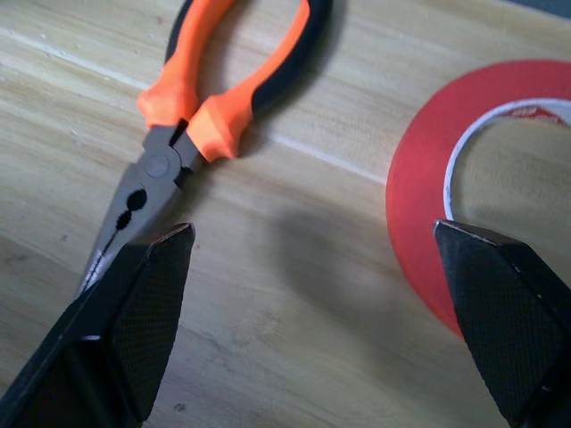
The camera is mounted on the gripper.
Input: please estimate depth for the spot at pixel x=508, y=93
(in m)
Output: 0.136
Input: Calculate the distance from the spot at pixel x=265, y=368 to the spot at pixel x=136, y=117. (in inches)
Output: 4.3
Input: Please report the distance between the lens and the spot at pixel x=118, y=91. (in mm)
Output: 147
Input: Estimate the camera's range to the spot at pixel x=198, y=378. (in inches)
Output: 4.7
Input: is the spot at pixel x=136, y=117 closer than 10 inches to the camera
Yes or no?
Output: Yes
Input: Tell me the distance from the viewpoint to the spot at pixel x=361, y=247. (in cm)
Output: 12.8
